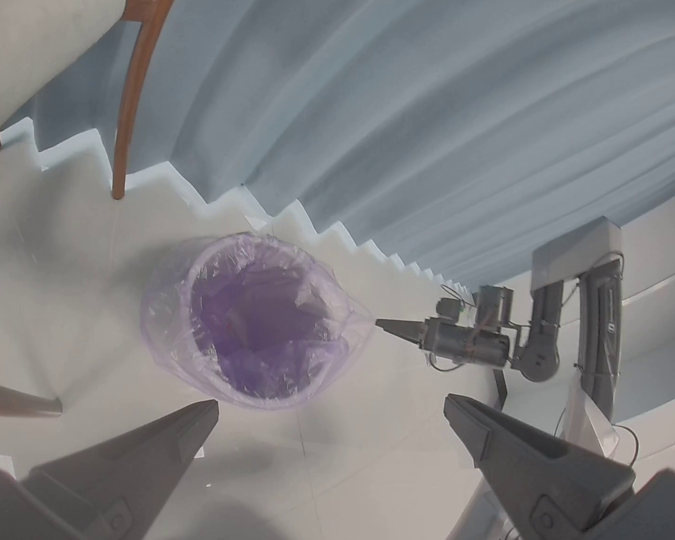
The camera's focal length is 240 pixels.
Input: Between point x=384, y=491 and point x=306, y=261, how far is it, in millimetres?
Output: Approximately 764 mm.
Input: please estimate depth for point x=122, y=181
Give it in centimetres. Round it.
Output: Estimated at 36 cm.
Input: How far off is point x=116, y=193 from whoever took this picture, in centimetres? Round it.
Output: Looks like 37 cm.
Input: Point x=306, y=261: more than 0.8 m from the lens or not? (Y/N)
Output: N
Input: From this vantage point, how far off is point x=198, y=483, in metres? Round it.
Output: About 0.30 m.
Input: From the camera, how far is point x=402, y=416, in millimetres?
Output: Approximately 786 mm.
